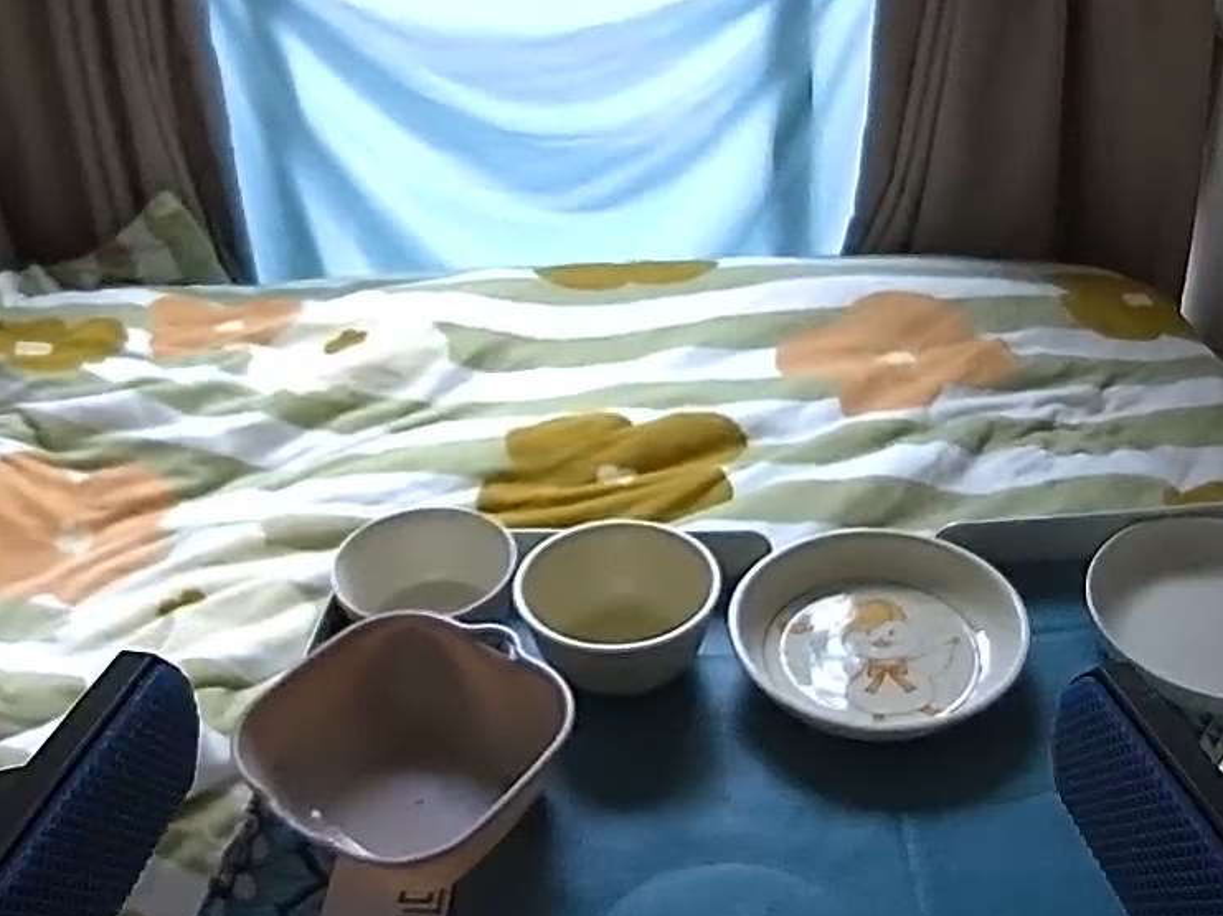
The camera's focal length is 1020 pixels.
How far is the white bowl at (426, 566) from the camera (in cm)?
63.3
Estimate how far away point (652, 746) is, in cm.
52.7
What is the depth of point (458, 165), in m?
1.777
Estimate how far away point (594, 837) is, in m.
0.472
